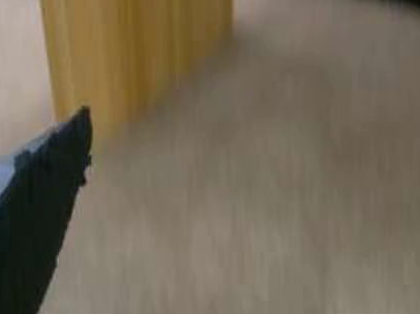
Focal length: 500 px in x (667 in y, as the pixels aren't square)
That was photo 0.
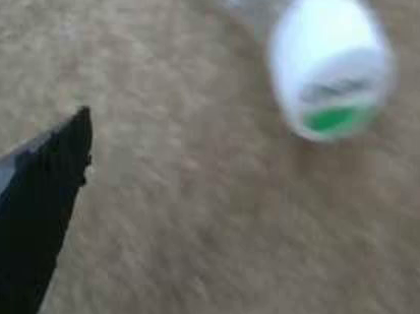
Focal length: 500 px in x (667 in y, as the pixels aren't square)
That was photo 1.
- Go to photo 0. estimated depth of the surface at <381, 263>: 53.0cm
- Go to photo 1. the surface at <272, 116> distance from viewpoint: 19.7cm
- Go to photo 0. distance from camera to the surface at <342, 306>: 49.3cm
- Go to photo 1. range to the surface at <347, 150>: 18.7cm
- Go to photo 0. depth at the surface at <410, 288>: 50.8cm
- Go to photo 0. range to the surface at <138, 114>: 70.8cm
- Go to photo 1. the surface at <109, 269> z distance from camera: 17.9cm
